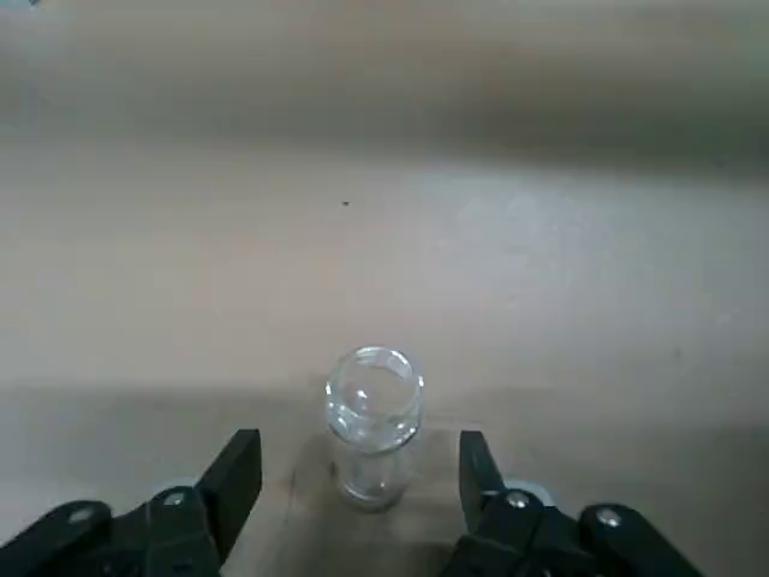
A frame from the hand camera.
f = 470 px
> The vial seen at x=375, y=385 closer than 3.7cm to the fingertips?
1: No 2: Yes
1
